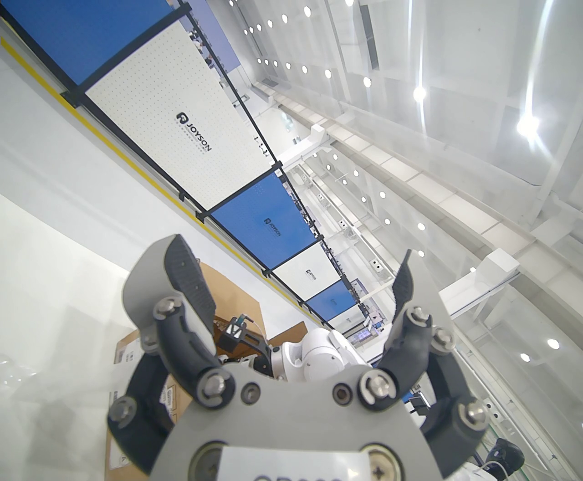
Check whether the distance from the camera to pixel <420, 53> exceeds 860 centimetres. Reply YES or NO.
NO.
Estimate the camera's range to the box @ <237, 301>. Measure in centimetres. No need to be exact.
57 centimetres.
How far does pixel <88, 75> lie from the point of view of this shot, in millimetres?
1559 millimetres.
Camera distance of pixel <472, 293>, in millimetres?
5844 millimetres.
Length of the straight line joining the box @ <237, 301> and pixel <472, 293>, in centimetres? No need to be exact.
740 centimetres.
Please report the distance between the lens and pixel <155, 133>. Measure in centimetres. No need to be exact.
197 centimetres.
